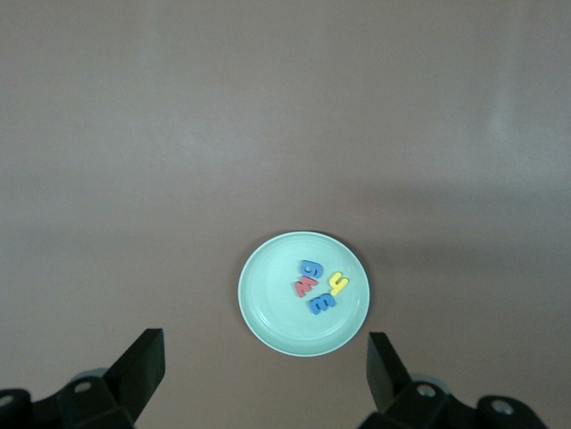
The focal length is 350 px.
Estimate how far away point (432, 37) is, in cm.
49.1
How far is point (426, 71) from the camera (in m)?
0.498
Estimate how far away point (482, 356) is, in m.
0.549
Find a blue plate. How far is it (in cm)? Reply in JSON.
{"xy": [298, 326], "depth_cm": 55.7}
